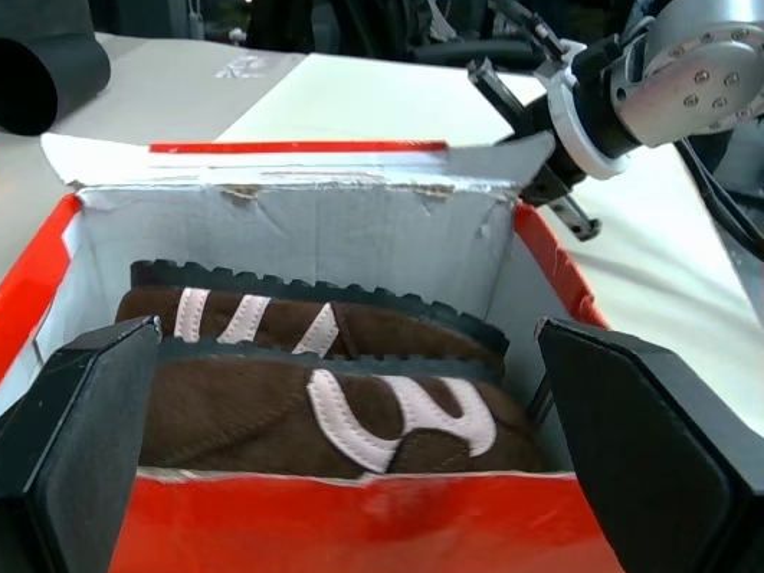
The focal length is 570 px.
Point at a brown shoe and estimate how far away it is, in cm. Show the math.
Position in the image: (347, 330)
Opposite edges: (119, 308), (480, 344)
Apparent span = √((480 − 119)² + (344 − 308)²) = 363 px
Physical span ≈ 14.3 cm
Depth = focal length × physical span / apparent span = 570 × 14.3 / 363 = 22.5 cm
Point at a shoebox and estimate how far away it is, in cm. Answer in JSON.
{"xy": [426, 220], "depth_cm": 24.6}
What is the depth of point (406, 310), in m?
0.23
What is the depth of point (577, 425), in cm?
8.8
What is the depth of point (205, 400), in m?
0.19
